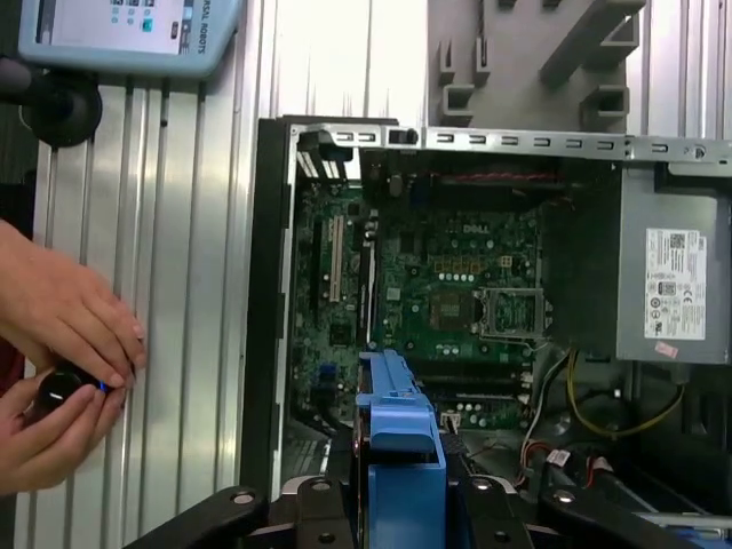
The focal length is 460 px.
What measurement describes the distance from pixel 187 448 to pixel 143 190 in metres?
0.283

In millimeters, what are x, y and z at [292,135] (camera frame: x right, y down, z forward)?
(-49, -100, 315)

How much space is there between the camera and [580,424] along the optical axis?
45.6cm

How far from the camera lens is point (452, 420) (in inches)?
17.00

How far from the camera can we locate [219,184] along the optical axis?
49.0cm

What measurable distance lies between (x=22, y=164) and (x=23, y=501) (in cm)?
36.9

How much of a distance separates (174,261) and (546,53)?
17.91 inches

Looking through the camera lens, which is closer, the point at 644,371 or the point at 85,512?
the point at 644,371

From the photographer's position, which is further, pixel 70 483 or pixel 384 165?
pixel 70 483

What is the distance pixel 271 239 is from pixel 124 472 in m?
0.349

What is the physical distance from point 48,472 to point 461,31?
1.980 ft

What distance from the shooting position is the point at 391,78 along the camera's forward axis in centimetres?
48.9

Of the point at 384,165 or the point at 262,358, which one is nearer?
the point at 262,358

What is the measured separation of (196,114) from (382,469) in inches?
18.65

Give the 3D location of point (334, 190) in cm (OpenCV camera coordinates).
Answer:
(-2.9, -9.1, 46.4)

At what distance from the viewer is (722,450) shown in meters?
0.321

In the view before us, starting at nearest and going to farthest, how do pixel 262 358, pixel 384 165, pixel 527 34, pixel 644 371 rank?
1. pixel 262 358
2. pixel 384 165
3. pixel 644 371
4. pixel 527 34

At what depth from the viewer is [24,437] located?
1.335ft

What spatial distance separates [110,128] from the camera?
0.493m

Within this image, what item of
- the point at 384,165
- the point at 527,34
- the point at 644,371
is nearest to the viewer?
the point at 384,165

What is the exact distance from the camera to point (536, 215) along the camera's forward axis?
1.517 ft

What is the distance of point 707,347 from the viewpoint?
0.315m

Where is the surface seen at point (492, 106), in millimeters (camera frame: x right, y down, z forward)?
(137, -183, 479)
